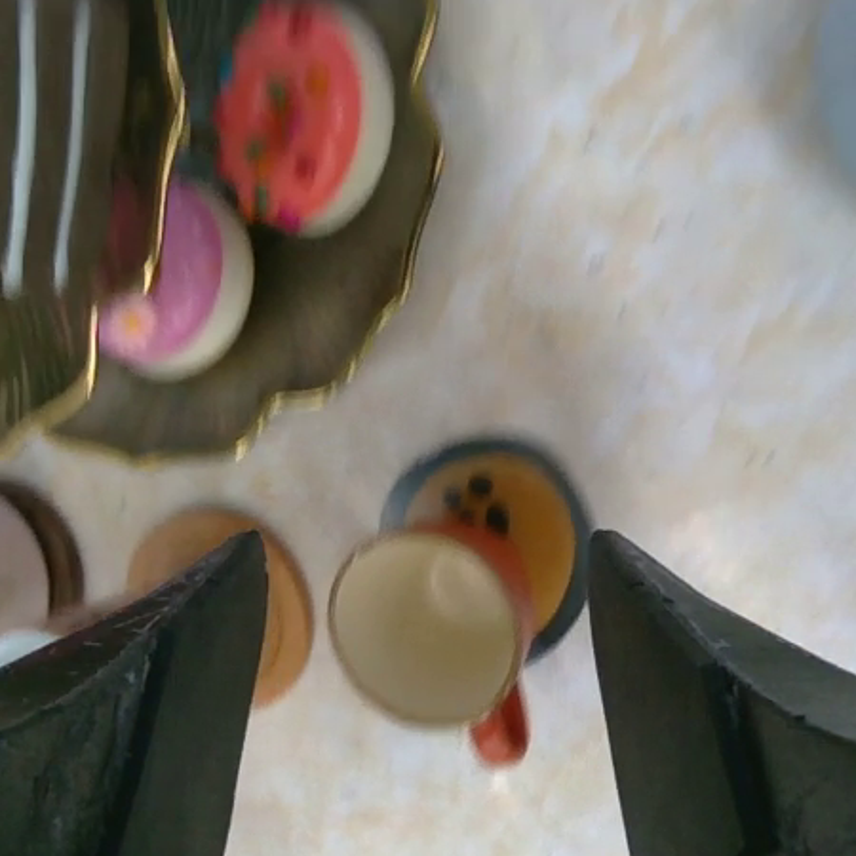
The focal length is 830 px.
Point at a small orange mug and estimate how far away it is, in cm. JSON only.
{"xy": [428, 611], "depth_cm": 25.3}
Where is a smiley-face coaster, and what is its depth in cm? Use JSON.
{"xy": [491, 482], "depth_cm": 30.0}
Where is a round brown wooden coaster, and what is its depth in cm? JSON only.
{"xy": [198, 529], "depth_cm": 34.2}
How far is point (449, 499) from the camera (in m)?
0.31
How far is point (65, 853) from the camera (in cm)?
6.7
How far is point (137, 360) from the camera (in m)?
0.30
